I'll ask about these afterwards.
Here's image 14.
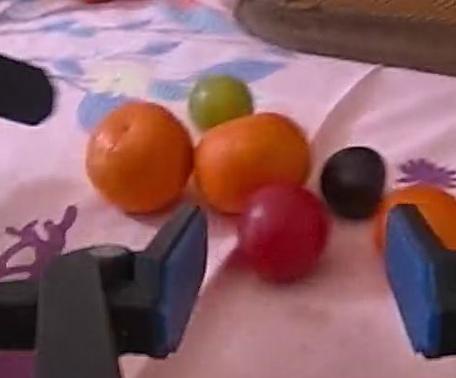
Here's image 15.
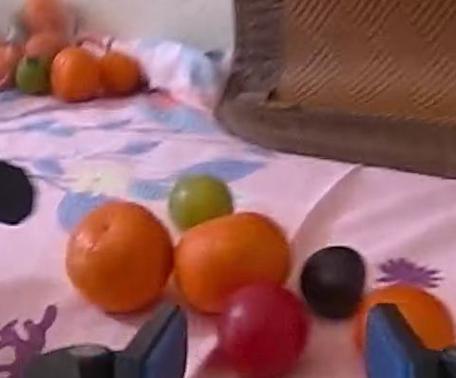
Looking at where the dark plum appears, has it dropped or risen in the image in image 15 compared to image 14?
Dropped.

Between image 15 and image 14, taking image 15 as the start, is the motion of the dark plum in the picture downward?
No.

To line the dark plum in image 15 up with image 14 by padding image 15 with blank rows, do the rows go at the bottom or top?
Bottom.

